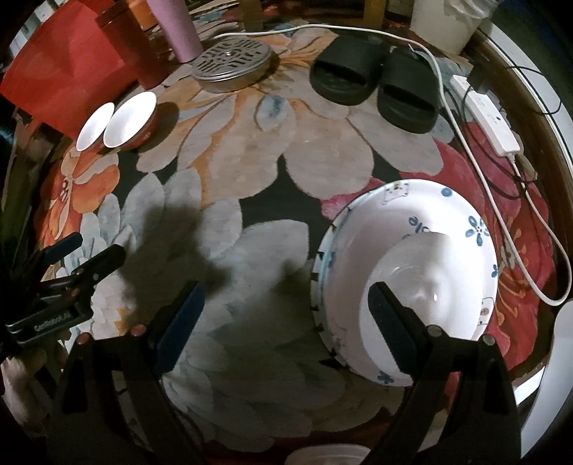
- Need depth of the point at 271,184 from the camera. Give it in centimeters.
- 24.3 cm
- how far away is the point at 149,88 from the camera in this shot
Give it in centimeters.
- 32.1 cm
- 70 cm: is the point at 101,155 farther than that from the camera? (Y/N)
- N
